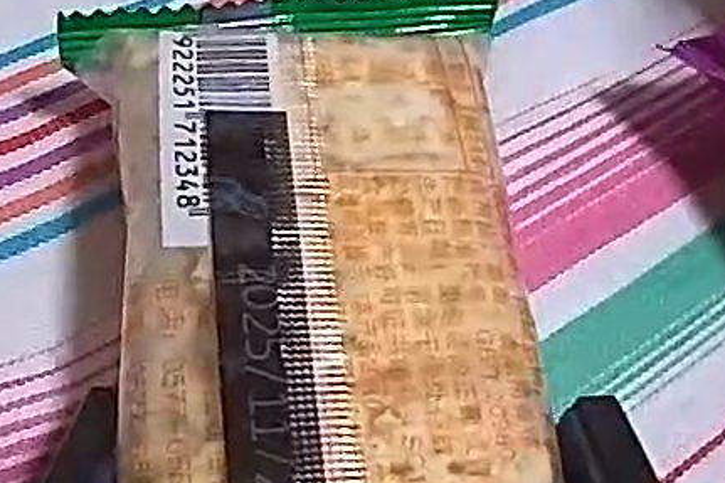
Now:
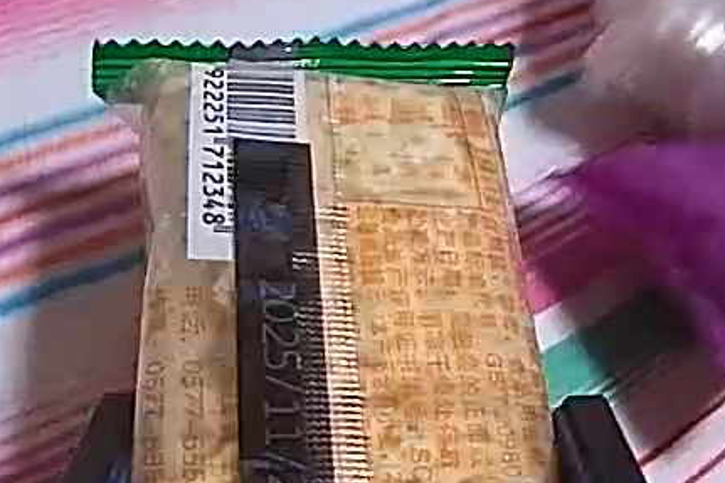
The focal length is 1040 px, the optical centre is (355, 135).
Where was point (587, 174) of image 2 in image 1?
[715, 47]
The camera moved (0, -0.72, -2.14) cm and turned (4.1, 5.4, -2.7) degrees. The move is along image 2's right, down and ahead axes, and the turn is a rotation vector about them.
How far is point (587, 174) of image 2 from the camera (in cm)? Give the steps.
In image 1: (715, 47)
Lens distortion: too large to triangulate
Depth ≈ 17.7 cm
